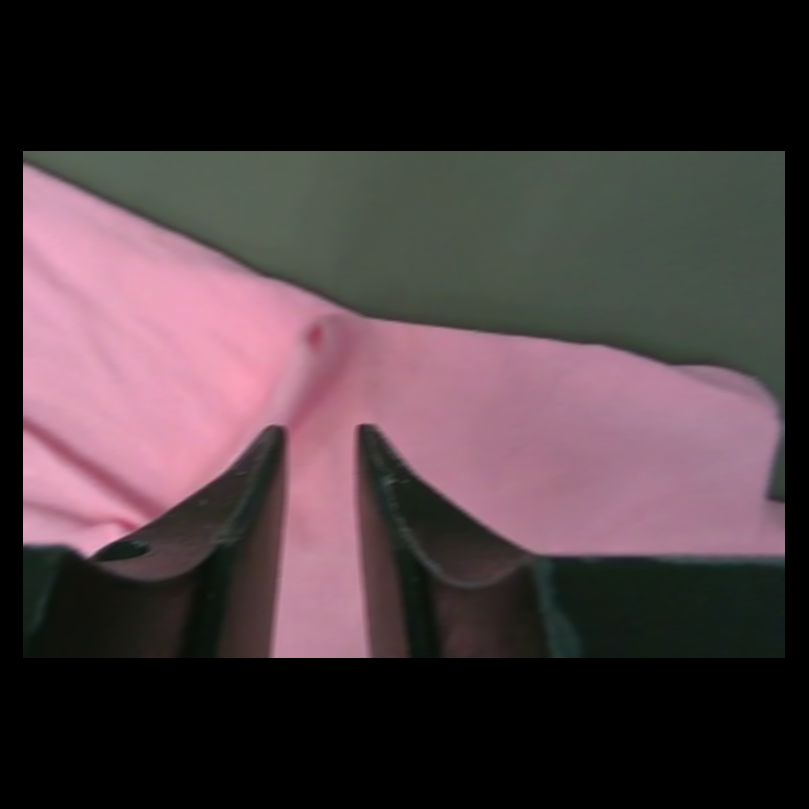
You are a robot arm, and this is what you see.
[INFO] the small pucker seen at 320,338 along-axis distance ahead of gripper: 7 centimeters
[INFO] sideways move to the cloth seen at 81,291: 11 centimeters to the left
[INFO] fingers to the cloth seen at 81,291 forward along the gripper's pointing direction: 11 centimeters
